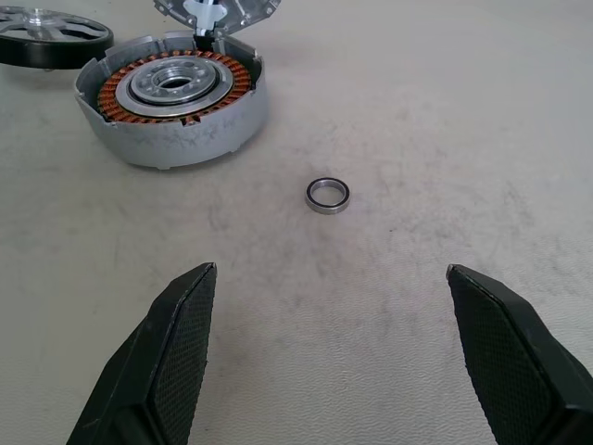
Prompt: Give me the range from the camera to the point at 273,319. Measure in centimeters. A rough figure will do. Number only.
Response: 13

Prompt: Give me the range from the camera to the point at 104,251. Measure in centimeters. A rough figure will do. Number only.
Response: 15

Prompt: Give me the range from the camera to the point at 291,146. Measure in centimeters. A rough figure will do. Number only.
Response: 19

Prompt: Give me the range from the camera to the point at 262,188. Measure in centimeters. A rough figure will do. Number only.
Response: 17

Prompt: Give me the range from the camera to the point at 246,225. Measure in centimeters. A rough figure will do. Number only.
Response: 16

